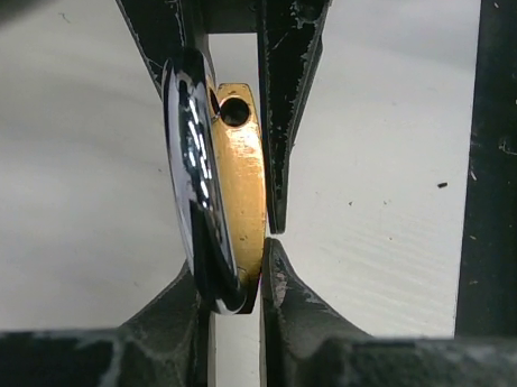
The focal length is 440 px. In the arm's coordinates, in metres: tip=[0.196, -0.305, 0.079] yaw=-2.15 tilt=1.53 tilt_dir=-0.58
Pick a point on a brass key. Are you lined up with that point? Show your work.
Brass key: at (240, 193)
Spot straight below the gripper: (239, 247)
Offset right in the picture ≈ 0.000 m
Offset up in the picture ≈ -0.002 m
Picture right, in the arm's axes = (cos(yaw), sin(yaw)) = (cos(-2.15), sin(-2.15)) = (-0.547, -0.837)
Picture up, in the arm's axes = (-sin(yaw), cos(yaw)) = (0.837, -0.547)
Move = offset right * picture right + offset up * picture up = 0.000 * (-0.547, -0.837) + (-0.002) * (0.837, -0.547) = (-0.002, 0.001) m
New position = tip + move = (0.196, -0.305) + (-0.002, 0.001) = (0.194, -0.304) m
Length of the move = sqrt((-0.002)^2 + 0.001^2) = 0.002 m
Lined up (within 0.02 m)? 0.002 < 0.02, so yes
